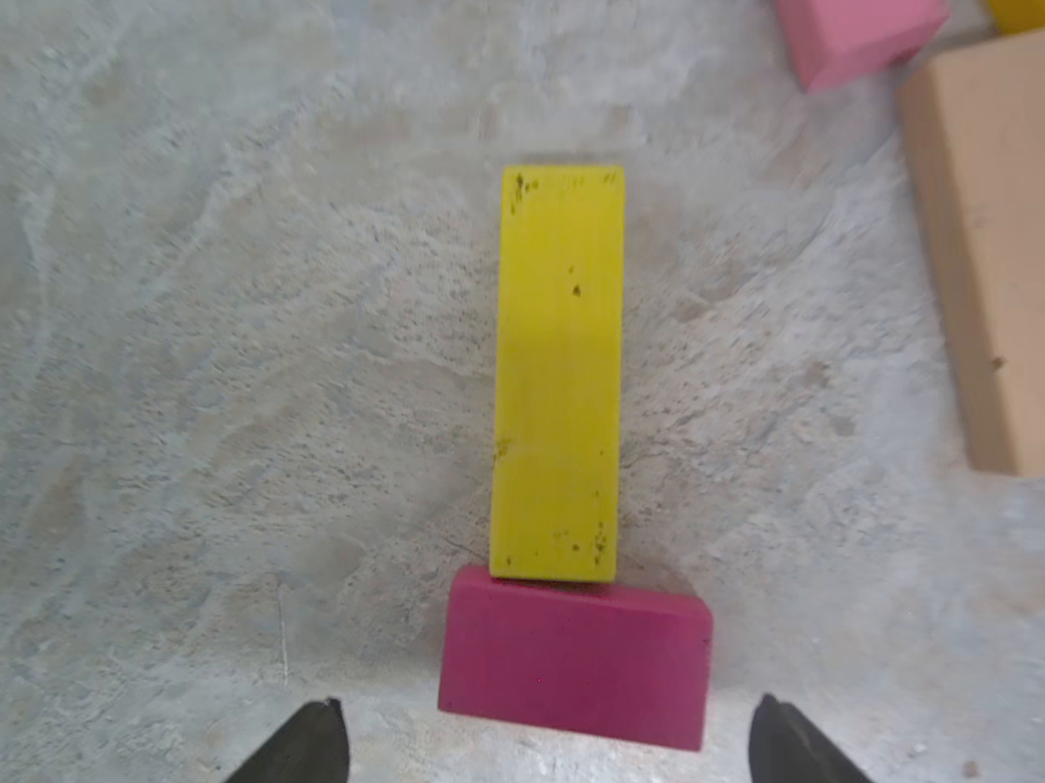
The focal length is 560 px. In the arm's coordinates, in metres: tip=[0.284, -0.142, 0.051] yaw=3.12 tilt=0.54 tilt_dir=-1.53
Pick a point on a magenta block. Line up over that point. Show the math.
Magenta block: pixel (568, 657)
Where the gripper would land: (553, 670)
Error right in the image: about 0.003 m
Error up in the image: about 0.003 m
Image right, in the arm's axes = (cos(yaw), sin(yaw)) = (cos(3.12), sin(3.12)) = (-1.000, 0.022)
Image up, in the arm's axes = (-sin(yaw), cos(yaw)) = (-0.022, -1.000)
Move = error right * image right + error up * image up = 0.003 * (-1.000, 0.022) + 0.003 * (-0.022, -1.000) = (-0.003, -0.003) m
New position = tip + move = (0.284, -0.142) + (-0.003, -0.003) = (0.281, -0.145) m
Distance to move = sqrt((-0.003)^2 + (-0.003)^2) = 0.004 m
Lined up before moving (within 0.02 m)? 0.004 < 0.02, so yes
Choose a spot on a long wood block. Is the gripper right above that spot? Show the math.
Long wood block: pixel (990, 106)
Where the gripper would land: (553, 670)
Error right in the image: about 0.095 m
Error up in the image: about 0.112 m
Image right, in the arm's axes = (cos(yaw), sin(yaw)) = (cos(3.12), sin(3.12)) = (-1.000, 0.022)
Image up, in the arm's axes = (-sin(yaw), cos(yaw)) = (-0.022, -1.000)
Move = error right * image right + error up * image up = 0.095 * (-1.000, 0.022) + 0.112 * (-0.022, -1.000) = (-0.097, -0.110) m
New position = tip + move = (0.284, -0.142) + (-0.097, -0.110) = (0.187, -0.252) m
Distance to move = sqrt((-0.097)^2 + (-0.110)^2) = 0.147 m
Lined up (within 0.02 m)? 0.147 >= 0.02, so no
